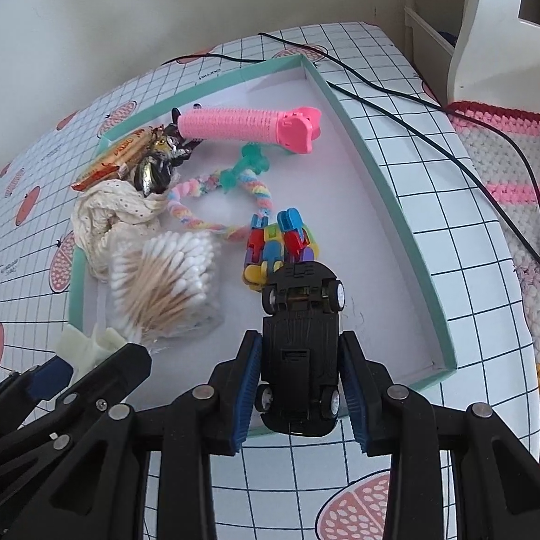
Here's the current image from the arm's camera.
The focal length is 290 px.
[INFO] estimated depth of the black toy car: 0.100 m.
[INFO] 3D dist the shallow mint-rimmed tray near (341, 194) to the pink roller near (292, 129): 0.055 m.
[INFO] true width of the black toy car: 0.030 m.
